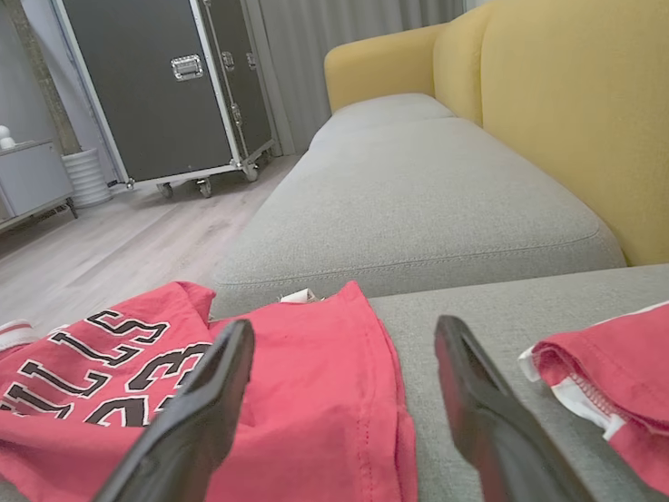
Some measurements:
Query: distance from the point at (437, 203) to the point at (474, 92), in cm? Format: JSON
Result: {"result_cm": 103}
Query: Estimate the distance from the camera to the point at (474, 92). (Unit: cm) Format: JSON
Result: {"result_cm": 153}
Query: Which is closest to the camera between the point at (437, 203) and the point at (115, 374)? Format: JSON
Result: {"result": "point at (115, 374)"}
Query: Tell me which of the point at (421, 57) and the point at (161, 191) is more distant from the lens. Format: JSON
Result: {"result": "point at (161, 191)"}
